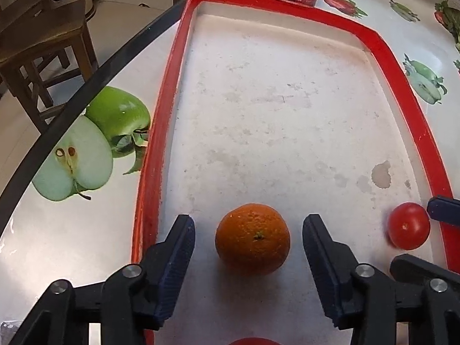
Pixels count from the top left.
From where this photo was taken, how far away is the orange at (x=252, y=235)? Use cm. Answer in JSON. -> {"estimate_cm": 11.0}
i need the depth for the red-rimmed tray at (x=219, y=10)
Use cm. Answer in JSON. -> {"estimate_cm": 22.7}
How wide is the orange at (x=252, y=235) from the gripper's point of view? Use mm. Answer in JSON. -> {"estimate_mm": 34}
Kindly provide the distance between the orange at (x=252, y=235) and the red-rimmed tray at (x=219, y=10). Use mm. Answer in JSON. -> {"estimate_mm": 213}
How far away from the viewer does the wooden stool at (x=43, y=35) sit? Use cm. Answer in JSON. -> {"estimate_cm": 61.3}
